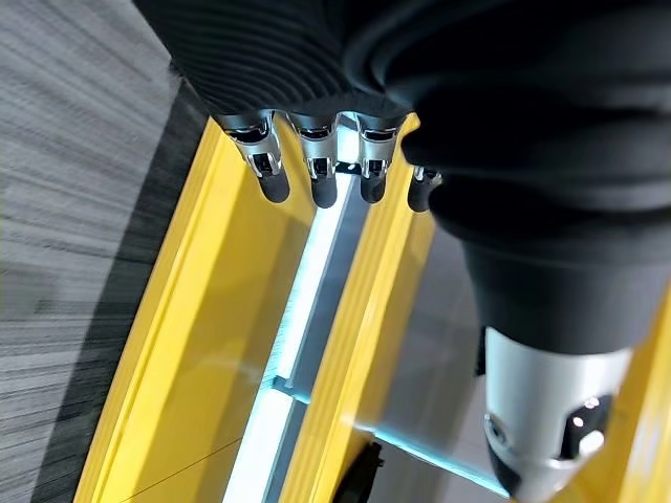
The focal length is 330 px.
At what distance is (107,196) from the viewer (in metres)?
0.482

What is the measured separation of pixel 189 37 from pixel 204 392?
606 mm

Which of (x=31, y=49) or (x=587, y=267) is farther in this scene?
(x=31, y=49)

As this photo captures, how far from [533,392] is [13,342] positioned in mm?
571

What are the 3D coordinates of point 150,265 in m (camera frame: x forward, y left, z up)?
(0.563, 0.328, 0.008)

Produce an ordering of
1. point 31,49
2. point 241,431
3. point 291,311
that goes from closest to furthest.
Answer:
point 31,49
point 241,431
point 291,311

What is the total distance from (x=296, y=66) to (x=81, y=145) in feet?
1.688

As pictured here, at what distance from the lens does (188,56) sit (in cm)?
8.0

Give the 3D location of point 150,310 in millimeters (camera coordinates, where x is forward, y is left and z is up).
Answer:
(458, 267, -56)

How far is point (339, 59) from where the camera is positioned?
70 mm

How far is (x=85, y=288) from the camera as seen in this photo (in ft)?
1.566

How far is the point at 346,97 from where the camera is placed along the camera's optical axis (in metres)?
0.085

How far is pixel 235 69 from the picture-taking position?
81 mm

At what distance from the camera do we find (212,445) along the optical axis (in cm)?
63.1

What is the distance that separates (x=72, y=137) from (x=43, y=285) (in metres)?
0.198

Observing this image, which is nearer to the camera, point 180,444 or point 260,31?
point 260,31

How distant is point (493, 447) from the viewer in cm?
7.6

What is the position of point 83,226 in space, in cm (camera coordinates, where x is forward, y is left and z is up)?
(46.1, 36.2, 6.1)

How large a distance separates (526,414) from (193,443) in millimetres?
655

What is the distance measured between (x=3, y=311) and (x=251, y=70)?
0.510 metres

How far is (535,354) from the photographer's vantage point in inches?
2.40

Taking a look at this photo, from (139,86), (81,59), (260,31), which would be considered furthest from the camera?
(139,86)

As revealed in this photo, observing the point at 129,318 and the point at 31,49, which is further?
the point at 129,318
